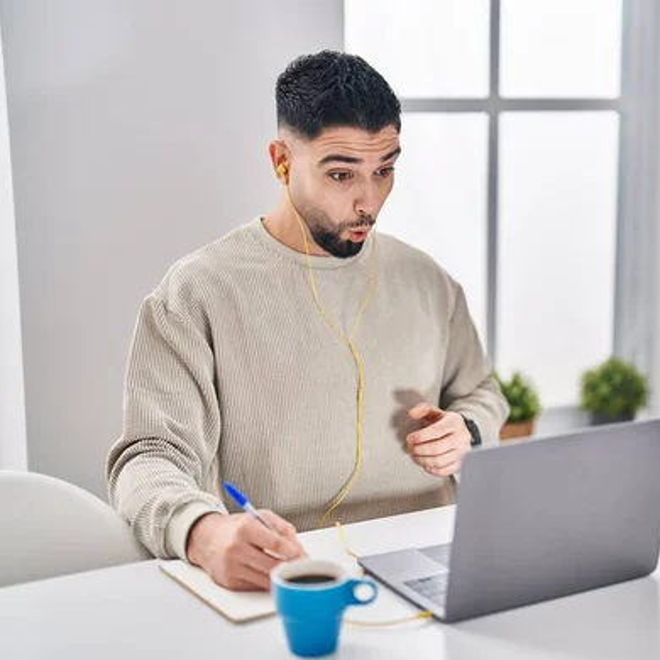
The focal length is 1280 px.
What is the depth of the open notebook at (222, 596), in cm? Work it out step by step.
Opposite edges: (159, 568), (276, 610)
Real span ≈ 13.8 cm
Apparent span = √((276 - 159)² + (610 - 568)²) = 124 px
Depth = focal length · real span / apparent span = 1280 · 13.8 / 124 = 142.5 cm
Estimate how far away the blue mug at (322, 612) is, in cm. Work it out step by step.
Opposite edges: (271, 591), (378, 591)
Real span ≈ 10.7 cm
Apparent span = 378 - 271 = 107 px
Depth = focal length · real span / apparent span = 1280 · 10.7 / 107 = 128.0 cm
